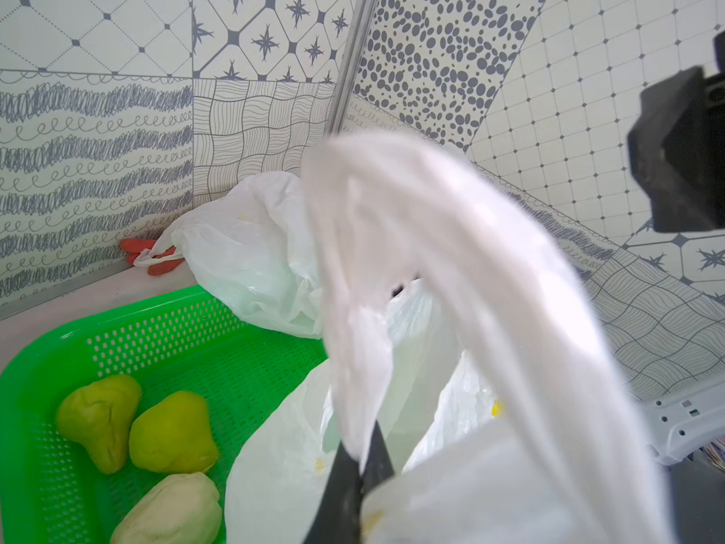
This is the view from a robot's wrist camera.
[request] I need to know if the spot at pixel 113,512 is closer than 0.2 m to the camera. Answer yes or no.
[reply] no
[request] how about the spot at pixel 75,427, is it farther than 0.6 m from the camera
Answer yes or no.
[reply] no
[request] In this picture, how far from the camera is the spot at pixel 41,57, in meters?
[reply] around 0.310 m
